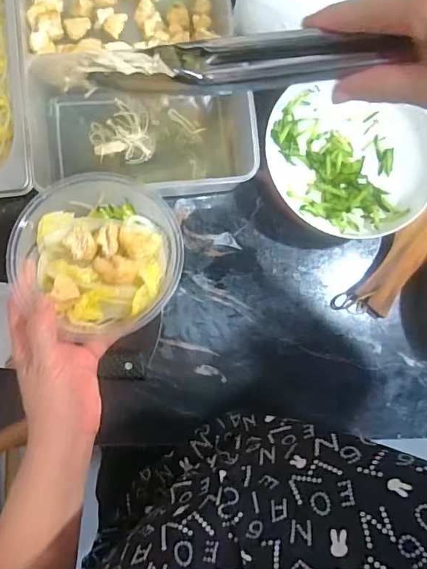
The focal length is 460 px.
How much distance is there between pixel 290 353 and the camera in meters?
0.54

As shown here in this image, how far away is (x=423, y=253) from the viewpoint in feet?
1.81

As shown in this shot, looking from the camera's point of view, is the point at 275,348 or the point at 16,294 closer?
the point at 16,294

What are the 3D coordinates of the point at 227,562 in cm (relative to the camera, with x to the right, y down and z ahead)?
(0.7, 15.4, 26.5)

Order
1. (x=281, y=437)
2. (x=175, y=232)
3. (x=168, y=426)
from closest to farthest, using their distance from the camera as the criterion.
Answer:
(x=281, y=437) < (x=175, y=232) < (x=168, y=426)

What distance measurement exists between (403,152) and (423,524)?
423 mm

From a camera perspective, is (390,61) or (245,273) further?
(245,273)

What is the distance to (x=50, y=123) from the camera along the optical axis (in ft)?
1.67

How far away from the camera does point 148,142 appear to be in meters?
0.53

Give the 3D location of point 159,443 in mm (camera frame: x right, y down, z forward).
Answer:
(-59, 171, 505)

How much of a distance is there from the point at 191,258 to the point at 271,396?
183 mm

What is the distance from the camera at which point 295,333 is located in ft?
1.78

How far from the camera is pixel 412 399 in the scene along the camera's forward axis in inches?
21.74

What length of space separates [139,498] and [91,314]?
16.2 centimetres

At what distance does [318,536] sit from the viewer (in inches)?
10.45

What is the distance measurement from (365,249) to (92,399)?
359 mm

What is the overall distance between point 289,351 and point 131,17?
0.44 meters

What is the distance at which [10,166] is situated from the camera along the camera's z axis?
0.39 metres

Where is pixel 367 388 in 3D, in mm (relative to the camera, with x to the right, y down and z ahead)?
(177, 119, 547)

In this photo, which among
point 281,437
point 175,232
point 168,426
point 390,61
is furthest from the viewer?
point 168,426

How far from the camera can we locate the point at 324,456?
0.30 metres

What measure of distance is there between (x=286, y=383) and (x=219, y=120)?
318mm

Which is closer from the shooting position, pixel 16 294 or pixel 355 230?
pixel 16 294
